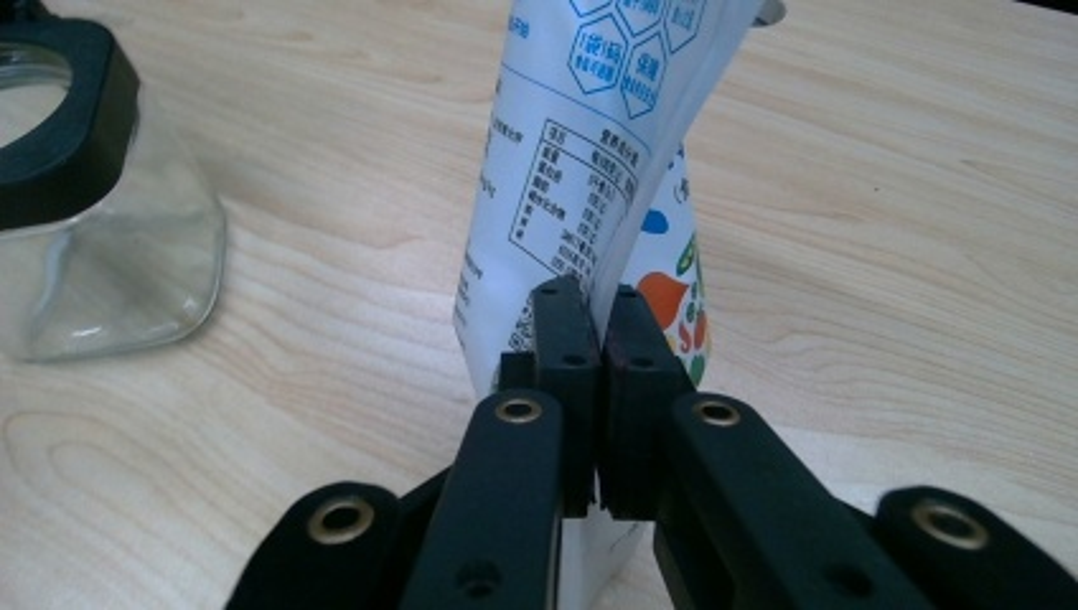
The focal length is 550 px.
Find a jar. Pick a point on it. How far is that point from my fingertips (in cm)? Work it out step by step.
Where the fingertips would meet: at (581, 337), depth: about 11.2 cm
Jar: at (72, 260), depth: about 21.8 cm
Ahead = object depth - fingertip depth = 21.8 - 11.2 = 10.6 cm
Right of the fingertips: about -19.4 cm
Down from the fingertips: about -2.4 cm
Total distance = sqrt(ahead^2 + right^2 + down^2) = sqrt(10.6^2 + (-19.4)^2 + (-2.4)^2) = 22.2 cm
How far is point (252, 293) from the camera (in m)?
0.211
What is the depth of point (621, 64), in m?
0.096
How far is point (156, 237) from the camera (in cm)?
22.5
